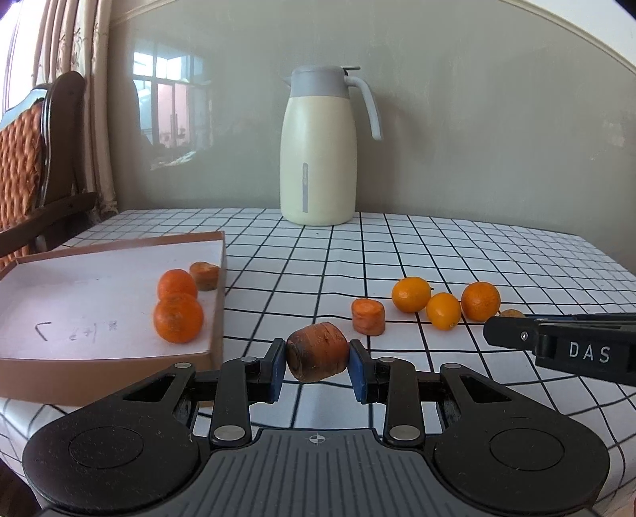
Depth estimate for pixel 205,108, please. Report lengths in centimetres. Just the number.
56.0

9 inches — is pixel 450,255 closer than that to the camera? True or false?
False.

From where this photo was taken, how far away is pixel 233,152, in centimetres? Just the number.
59.4

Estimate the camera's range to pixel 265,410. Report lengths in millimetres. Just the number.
165

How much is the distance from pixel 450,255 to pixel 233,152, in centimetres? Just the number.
47.2

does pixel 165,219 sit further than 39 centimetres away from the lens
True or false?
True.

